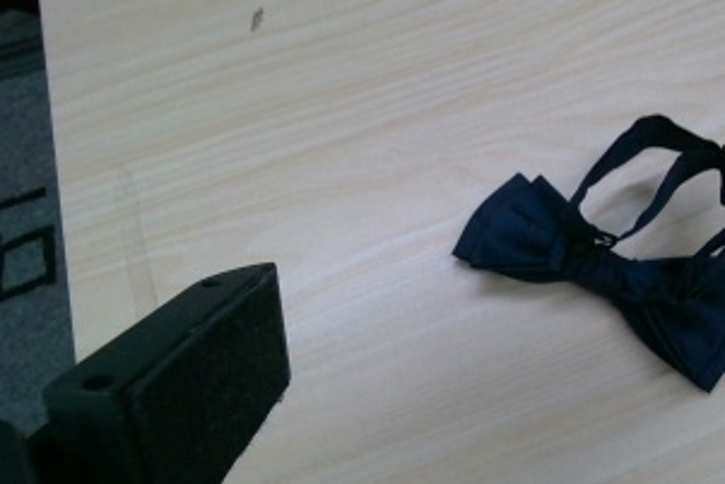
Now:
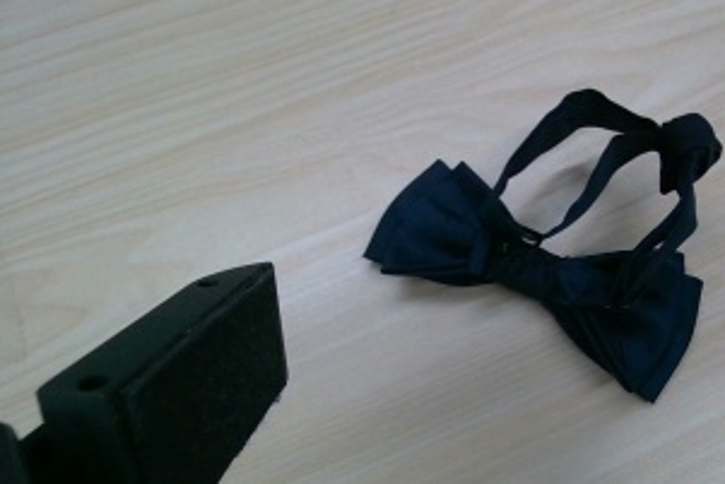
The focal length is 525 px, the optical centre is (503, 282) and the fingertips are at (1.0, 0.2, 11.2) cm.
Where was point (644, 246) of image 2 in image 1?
[704, 252]
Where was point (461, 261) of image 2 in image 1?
[541, 259]
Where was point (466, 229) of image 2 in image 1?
[545, 233]
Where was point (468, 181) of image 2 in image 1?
[545, 192]
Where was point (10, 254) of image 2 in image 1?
[149, 241]
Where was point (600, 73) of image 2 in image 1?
[662, 102]
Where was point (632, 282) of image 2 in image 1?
[694, 282]
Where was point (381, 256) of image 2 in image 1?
[469, 254]
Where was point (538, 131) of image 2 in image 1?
[613, 149]
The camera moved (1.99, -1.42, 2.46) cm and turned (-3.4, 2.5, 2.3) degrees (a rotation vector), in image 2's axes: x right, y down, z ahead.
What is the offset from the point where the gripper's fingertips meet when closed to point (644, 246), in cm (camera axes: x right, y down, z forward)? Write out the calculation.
Match in image 1: (704, 252)
Lens distortion: small
Corrected for the turn = (704, 252) rotated by (3.4, -2.5, -2.3) degrees = (677, 214)
Shift in x = 677 - 644 = 33 px
Pixels from centre = 677 - 503 = 174 px
Depth = (focal length · move right - pixels from centre · move ahead) / shift = (525 · 1.99 - 174 · 2.46) / 33 = (1044.75 - 428.04) / 33 = 616.71 / 33 = 18.7 cm
Right of the camera = (x - centre x) · depth / focal length = (644 - 503) · 18.7 / 525 = 5.0 cm
Down from the camera = (y - centre y) · depth / focal length = (246 - 282) · 18.7 / 525 = -1.3 cm
From the fingertips = (right, down, depth) - fingertips = (5.0, -1.3, 18.7) - (1.0, 0.2, 11.2) = (4.0, -1.5, 7.5) cm
Between the fingers? no
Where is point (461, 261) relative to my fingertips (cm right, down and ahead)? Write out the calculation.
Match in image 1: (541, 259)
Lens distortion: small
Corrected for the turn = (541, 259) rotated by (3.4, -2.5, -2.3) degrees = (517, 227)
Shift in x = 517 - 461 = 56 px
Pixels from centre = 517 - 503 = 14 px
Depth = (focal length · move right - pixels from centre · move ahead) / shift = (525 · 1.99 - 14 · 2.46) / 56 = (1044.75 - 34.44) / 56 = 1010.31 / 56 = 18.0 cm
Right of the camera = (x - centre x) · depth / focal length = (461 - 503) · 18.0 / 525 = -1.4 cm
Down from the camera = (y - centre y) · depth / focal length = (261 - 282) · 18.0 / 525 = -0.7 cm
From the fingertips = (right, down, depth) - fingertips = (-1.4, -0.7, 18.0) - (1.0, 0.2, 11.2) = (-2.4, -0.9, 6.8) cm
Between the fingers? no
